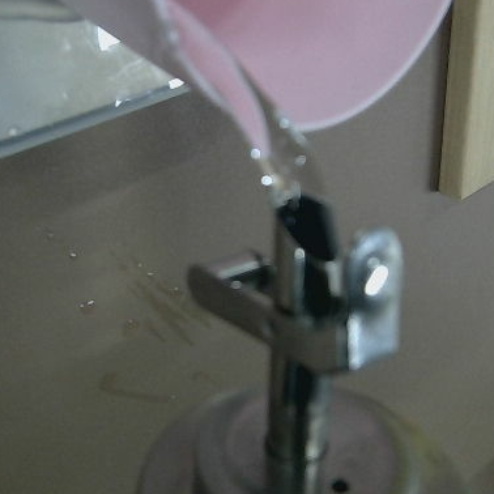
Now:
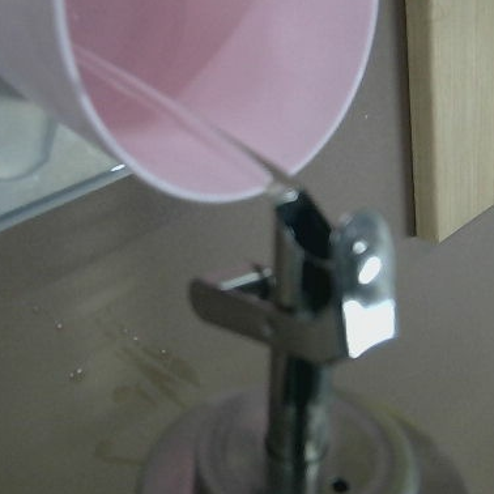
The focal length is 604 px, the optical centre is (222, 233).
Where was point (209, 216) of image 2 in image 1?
[234, 153]
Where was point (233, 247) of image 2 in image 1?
[255, 188]
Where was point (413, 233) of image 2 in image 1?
[435, 187]
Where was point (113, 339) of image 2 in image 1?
[126, 272]
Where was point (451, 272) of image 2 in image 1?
[466, 231]
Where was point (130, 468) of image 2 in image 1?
[133, 402]
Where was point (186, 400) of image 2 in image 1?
[194, 339]
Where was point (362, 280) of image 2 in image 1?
moved
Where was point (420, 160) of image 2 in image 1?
[452, 112]
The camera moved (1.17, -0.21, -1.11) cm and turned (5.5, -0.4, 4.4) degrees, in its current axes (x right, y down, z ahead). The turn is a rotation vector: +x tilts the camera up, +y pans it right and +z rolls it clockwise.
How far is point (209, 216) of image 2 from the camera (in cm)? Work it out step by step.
In image 1: (234, 153)
Lens distortion: small
Without the rotation = (234, 153) rotated by (-5.5, 0.4, -4.4) degrees = (234, 211)
Parallax in x = 234 - 209 = 25 px
Pixels from centre = 234 - 222 = 12 px
Depth = (focal length × move right - pixels from centre × move ahead) / parallax = (604 × 1.17 - 12 × (-1.11)) / 25 = (706.68 - (-13.32)) / 25 = 720 / 25 = 28.8 cm
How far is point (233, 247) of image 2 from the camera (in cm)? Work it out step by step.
In image 1: (255, 188)
Lens distortion: small
Without the rotation = (255, 188) rotated by (-5.5, 0.4, -4.4) degrees = (258, 243)
Parallax in x = 258 - 233 = 25 px
Pixels from centre = 258 - 222 = 36 px
Depth = (focal length × move right - pixels from centre × move ahead) / parallax = (604 × 1.17 - 36 × (-1.11)) / 25 = (706.68 - (-39.96)) / 25 = 746.64 / 25 = 29.9 cm
